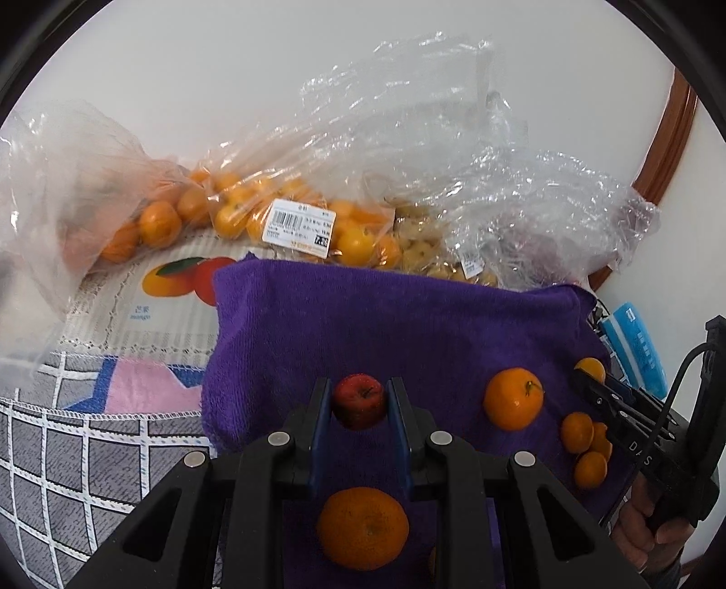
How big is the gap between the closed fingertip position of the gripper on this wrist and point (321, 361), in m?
0.03

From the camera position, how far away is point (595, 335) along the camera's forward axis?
221 mm

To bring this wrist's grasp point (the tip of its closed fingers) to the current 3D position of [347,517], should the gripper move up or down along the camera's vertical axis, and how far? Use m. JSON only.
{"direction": "down", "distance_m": 0.045}

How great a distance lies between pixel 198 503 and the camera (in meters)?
0.05

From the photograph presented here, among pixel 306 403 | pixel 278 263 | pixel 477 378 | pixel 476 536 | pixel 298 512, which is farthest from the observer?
pixel 477 378

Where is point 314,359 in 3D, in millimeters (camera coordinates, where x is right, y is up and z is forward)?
(-24, -25, 153)

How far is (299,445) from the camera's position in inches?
2.92

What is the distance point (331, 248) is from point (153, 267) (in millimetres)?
144

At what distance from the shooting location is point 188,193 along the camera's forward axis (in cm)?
19.9

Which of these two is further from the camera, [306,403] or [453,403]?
[453,403]

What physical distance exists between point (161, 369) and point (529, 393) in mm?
223

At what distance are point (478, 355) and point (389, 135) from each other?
0.644 feet

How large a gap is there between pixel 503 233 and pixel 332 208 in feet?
0.51

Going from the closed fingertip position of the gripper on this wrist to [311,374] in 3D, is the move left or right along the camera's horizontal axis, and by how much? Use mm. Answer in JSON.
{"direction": "left", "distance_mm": 25}

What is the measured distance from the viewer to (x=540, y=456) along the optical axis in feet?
0.52

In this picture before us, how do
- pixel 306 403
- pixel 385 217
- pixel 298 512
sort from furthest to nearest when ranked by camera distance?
pixel 385 217 → pixel 306 403 → pixel 298 512

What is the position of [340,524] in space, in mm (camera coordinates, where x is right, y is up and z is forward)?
(-7, -82, 87)

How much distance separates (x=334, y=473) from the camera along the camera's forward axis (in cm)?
12.4

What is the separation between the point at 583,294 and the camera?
264 millimetres

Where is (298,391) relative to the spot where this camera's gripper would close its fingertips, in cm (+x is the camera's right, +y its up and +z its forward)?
(-3.0, -0.5, 0.8)

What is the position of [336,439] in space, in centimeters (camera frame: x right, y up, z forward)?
(-1.1, -6.5, 13.6)

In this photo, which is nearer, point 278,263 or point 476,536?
point 476,536

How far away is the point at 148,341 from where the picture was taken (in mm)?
138

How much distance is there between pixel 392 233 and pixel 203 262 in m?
0.16

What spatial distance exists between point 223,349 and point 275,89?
234 millimetres

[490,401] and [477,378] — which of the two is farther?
[477,378]

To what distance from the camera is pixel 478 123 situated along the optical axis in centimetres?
21.7
